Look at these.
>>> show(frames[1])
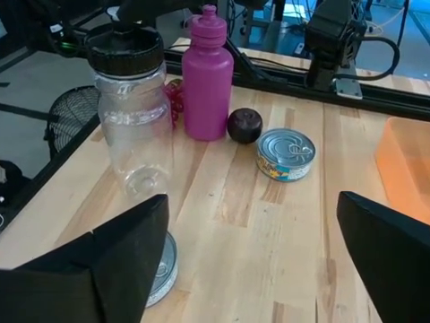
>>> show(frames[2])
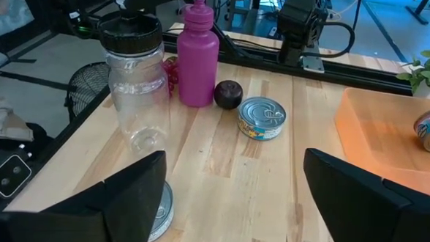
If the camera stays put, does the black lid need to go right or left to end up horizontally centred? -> Right.
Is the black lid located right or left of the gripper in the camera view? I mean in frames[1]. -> Left.
